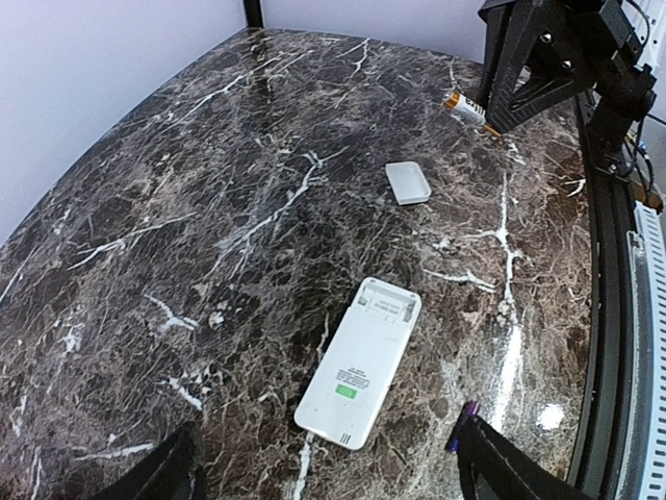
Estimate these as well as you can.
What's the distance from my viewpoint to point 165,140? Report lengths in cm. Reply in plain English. Along the camera's viewing axis, point 165,140 is 45.9 centimetres out.
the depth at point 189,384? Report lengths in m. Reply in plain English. From where the picture was taken, point 189,384 is about 0.267 metres away.
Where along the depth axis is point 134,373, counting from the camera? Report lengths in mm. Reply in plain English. Measured from the camera, point 134,373 is 272 millimetres away.
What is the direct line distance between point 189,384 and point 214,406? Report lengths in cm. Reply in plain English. The 3D distance between point 189,384 and point 214,406 comes to 2.9 centimetres.
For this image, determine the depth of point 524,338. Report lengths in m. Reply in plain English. Point 524,338 lies at roughly 0.273 metres from the camera.
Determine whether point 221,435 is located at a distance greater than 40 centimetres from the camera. no
